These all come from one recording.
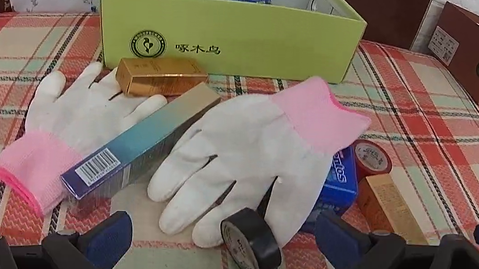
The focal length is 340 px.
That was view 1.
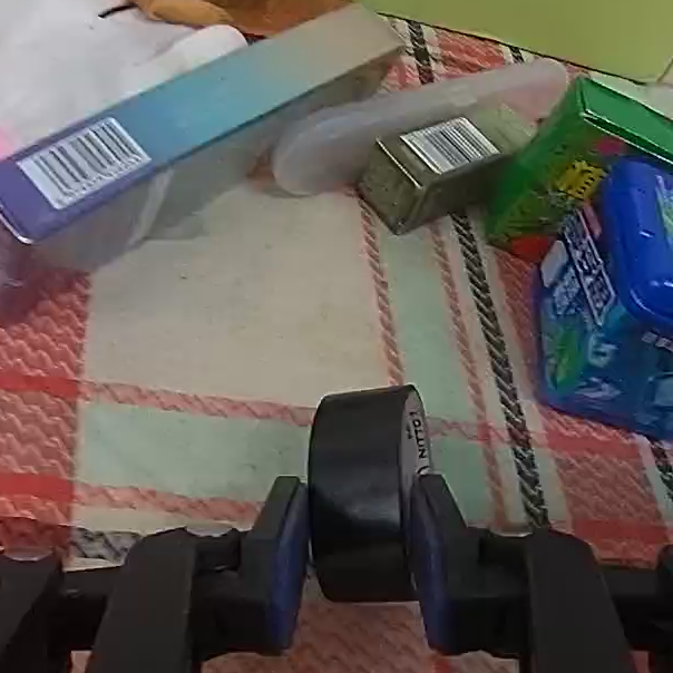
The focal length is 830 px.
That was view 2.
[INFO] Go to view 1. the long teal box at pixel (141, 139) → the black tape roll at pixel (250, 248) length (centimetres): 10.6
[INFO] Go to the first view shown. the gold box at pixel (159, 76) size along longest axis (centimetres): 8.8
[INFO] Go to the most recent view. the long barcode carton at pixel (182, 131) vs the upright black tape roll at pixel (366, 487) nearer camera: upright black tape roll
